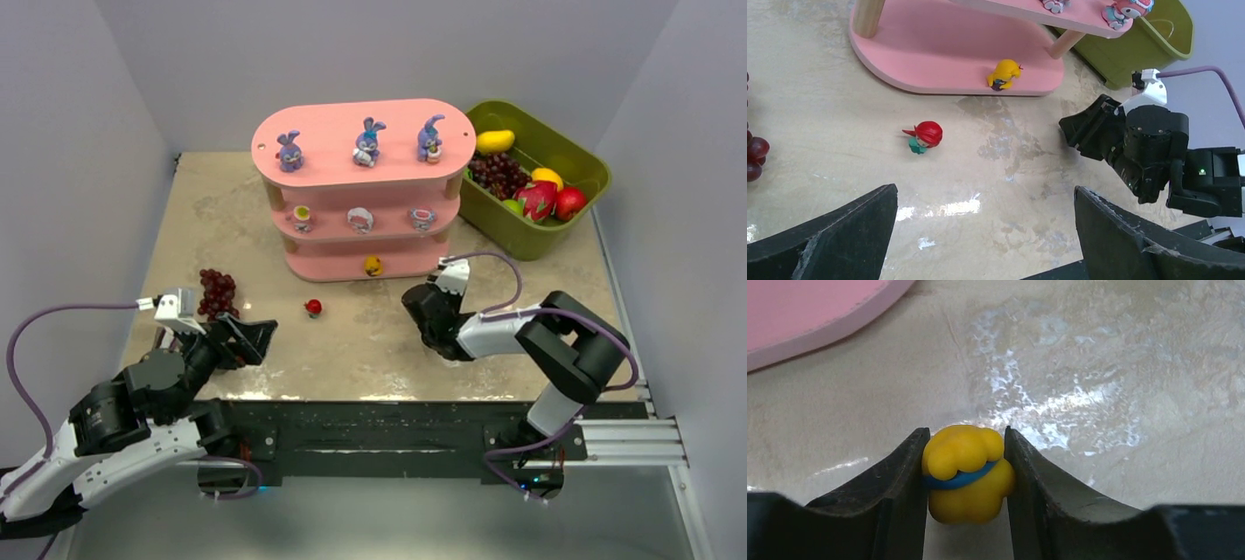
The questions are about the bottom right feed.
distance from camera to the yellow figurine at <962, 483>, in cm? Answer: 10.3 centimeters
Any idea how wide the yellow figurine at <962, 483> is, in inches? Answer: 1.1 inches
